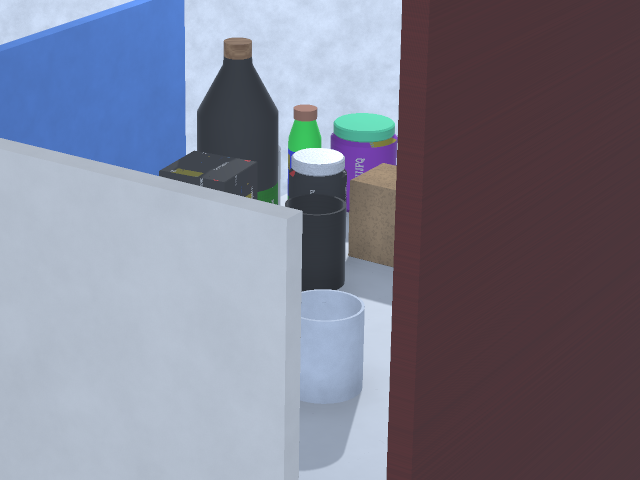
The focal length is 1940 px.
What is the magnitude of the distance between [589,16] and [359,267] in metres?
0.887

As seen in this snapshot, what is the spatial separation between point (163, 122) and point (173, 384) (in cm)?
140.4

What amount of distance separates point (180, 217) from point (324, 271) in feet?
2.713

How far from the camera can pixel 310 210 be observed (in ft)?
7.385

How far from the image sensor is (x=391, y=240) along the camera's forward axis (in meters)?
2.282

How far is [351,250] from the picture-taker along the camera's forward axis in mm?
2318

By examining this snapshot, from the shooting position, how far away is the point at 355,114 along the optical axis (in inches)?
97.59

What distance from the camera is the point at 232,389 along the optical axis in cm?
141.3

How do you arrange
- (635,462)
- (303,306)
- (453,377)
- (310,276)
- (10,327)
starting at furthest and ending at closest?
(310,276) → (303,306) → (635,462) → (10,327) → (453,377)

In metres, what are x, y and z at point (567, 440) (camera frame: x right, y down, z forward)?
(0.202, 0.164, 1.585)

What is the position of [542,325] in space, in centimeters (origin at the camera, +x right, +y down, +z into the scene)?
(17.1, 6.6, 148.9)

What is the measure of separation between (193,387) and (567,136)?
336mm

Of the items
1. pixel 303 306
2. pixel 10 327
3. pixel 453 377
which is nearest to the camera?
pixel 453 377

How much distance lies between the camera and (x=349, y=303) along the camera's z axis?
78.25 inches

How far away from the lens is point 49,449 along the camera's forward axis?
5.046ft

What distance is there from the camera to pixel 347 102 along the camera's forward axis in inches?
197.58

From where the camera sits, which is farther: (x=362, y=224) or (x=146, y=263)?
(x=362, y=224)

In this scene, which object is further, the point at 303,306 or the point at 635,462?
the point at 303,306

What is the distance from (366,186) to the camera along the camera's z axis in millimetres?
2278

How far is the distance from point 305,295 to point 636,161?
1.655ft

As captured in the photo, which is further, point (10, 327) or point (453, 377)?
point (10, 327)

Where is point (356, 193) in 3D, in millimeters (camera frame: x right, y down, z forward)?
(43, -55, 2289)

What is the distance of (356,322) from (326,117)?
311.7 centimetres
